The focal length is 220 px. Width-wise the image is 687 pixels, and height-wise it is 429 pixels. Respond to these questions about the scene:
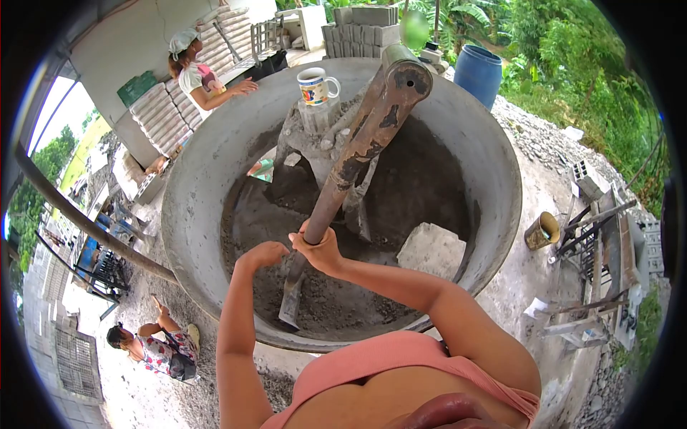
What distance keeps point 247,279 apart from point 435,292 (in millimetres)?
379

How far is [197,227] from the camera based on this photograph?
0.843 m

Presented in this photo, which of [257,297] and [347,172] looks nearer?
[347,172]

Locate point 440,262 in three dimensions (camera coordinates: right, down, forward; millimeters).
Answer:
(689, 247, 1427)

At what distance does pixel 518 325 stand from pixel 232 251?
6.502 feet

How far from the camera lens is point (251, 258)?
449 mm

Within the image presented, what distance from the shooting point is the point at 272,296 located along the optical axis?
92.9 cm

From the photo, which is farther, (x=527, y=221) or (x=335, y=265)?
(x=527, y=221)

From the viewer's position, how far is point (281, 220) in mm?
1060

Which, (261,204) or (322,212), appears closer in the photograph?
(322,212)

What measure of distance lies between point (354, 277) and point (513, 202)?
20.40 inches

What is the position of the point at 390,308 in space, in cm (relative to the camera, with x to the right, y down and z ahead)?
(19.7, 33.2, 84.1)

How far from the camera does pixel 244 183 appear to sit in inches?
49.59

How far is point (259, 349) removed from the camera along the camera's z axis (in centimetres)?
128.7

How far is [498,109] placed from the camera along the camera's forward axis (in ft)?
7.118

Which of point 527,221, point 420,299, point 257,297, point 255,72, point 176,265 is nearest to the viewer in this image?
point 420,299

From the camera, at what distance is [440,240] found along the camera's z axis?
1.482 meters

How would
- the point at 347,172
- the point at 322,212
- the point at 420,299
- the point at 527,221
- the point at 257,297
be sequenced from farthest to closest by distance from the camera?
the point at 527,221 → the point at 257,297 → the point at 420,299 → the point at 322,212 → the point at 347,172

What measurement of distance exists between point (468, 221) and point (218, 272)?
1188 mm

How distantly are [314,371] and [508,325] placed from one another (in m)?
1.583

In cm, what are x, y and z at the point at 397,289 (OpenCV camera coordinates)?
(10.6, 12.0, 40.5)

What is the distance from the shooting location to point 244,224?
1094 mm

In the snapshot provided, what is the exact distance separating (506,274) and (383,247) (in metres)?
1.152
